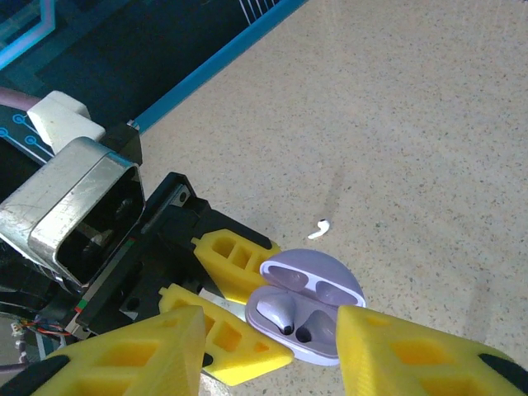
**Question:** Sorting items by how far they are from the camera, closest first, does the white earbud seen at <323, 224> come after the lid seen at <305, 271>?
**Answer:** Yes.

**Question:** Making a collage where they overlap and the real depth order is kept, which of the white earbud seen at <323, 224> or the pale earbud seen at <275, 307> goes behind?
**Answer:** The white earbud.

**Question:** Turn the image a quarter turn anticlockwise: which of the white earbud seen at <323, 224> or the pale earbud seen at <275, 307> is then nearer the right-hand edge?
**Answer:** The pale earbud.

